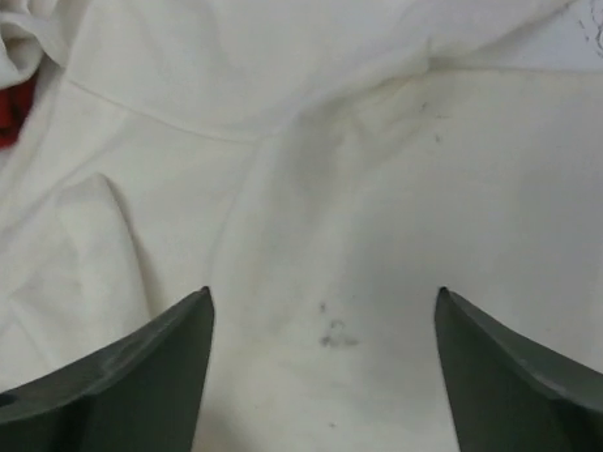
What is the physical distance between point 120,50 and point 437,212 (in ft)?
0.628

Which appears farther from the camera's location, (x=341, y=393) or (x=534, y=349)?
(x=341, y=393)

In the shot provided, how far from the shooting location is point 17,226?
30.2 cm

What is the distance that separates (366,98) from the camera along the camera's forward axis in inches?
8.06

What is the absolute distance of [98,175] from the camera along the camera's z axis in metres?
0.273

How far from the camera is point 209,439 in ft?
0.733

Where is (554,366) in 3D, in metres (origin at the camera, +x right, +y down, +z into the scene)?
(0.044, 0.025, 0.087)

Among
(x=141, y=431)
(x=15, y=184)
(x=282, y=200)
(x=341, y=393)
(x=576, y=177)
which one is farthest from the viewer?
(x=15, y=184)

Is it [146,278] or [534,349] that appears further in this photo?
[146,278]

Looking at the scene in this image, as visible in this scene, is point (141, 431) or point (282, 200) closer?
point (141, 431)

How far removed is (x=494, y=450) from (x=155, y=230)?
0.192m

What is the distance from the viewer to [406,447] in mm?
183

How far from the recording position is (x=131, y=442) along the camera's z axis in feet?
0.299

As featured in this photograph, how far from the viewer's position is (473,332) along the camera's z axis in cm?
11.1

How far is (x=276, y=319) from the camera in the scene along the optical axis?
0.214m

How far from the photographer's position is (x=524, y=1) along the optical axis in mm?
179

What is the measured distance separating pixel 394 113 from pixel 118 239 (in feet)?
0.499

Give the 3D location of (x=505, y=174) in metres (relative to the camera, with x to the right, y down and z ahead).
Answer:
(0.072, -0.018, 0.176)

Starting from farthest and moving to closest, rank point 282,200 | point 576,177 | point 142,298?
point 142,298 → point 282,200 → point 576,177

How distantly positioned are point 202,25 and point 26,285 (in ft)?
0.565

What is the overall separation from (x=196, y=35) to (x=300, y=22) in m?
0.058

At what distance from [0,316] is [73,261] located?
0.067 meters

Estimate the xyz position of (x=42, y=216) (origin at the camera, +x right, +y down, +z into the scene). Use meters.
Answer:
(-0.144, -0.005, 0.292)
